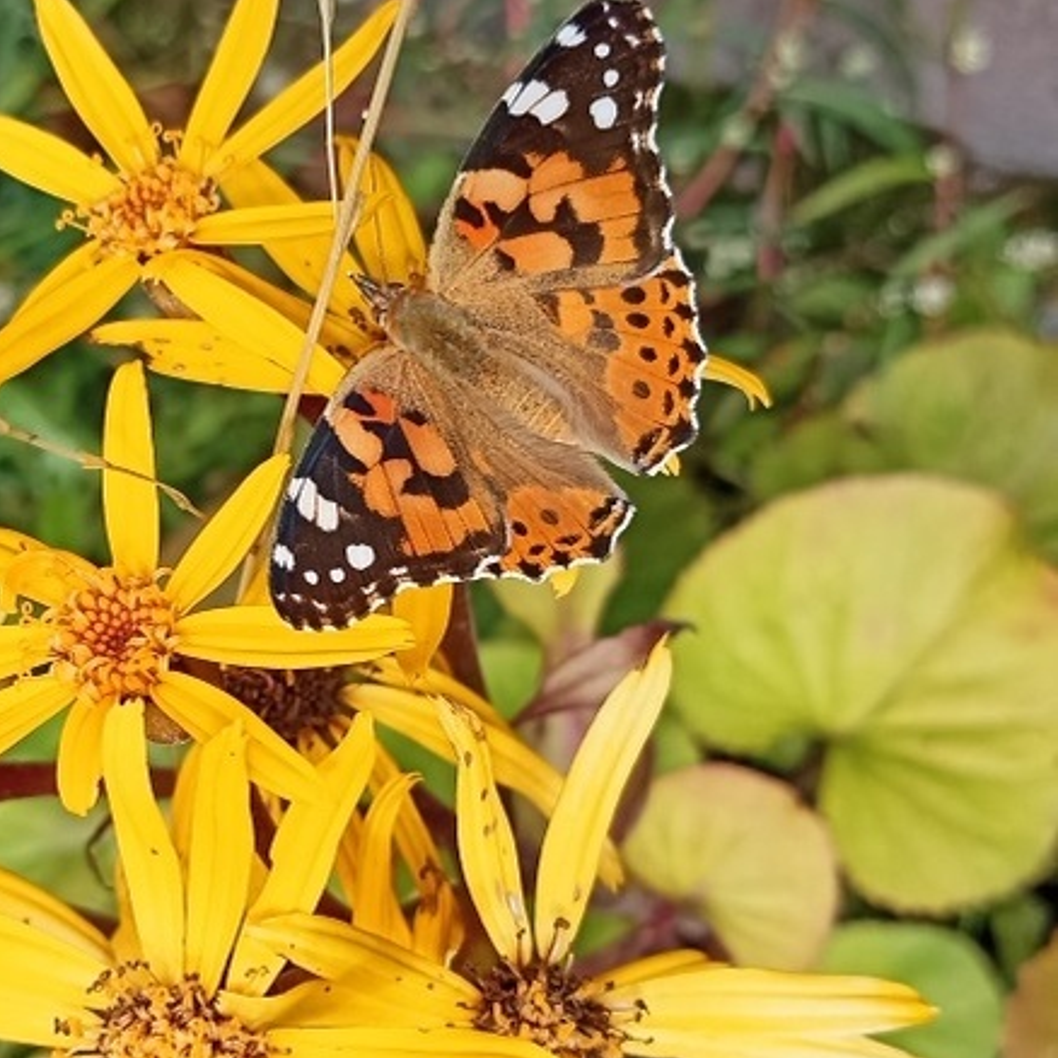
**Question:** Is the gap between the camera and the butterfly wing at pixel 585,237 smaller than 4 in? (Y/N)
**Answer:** N.

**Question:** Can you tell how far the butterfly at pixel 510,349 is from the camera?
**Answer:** From the lens, the butterfly at pixel 510,349 is about 8.9 in away.

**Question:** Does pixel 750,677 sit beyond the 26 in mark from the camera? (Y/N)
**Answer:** N.

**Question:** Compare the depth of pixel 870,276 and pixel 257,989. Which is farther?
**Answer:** Between pixel 870,276 and pixel 257,989, the object deeper in the scene is pixel 870,276.

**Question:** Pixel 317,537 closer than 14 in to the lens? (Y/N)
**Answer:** Y.

